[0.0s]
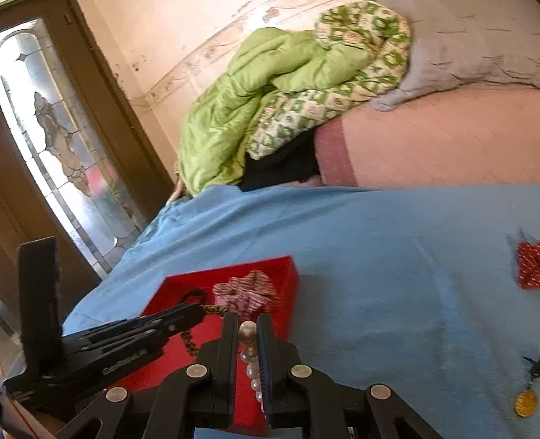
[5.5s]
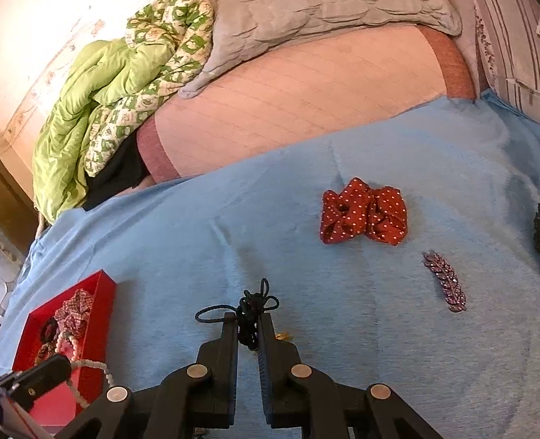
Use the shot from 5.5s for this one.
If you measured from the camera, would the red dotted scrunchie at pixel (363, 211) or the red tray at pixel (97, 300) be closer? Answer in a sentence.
Of the two, the red dotted scrunchie at pixel (363, 211) and the red tray at pixel (97, 300), the one nearest the camera is the red dotted scrunchie.
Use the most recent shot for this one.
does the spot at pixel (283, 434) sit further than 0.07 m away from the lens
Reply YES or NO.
YES.
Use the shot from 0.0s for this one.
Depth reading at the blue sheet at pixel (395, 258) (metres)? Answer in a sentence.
Seen from the camera, the blue sheet at pixel (395, 258) lies at a depth of 0.319 m.
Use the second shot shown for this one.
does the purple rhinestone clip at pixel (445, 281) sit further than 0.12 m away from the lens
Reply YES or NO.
YES.
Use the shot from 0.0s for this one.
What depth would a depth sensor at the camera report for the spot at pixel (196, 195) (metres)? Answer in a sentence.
The spot at pixel (196, 195) lies at roughly 0.820 m from the camera.
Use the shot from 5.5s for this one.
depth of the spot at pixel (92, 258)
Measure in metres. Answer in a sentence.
Along the camera's viewing axis, the spot at pixel (92, 258) is 0.430 m out.
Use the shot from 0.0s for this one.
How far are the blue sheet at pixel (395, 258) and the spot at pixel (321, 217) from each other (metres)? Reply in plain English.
Straight-line distance, the blue sheet at pixel (395, 258) to the spot at pixel (321, 217): 0.196 m.
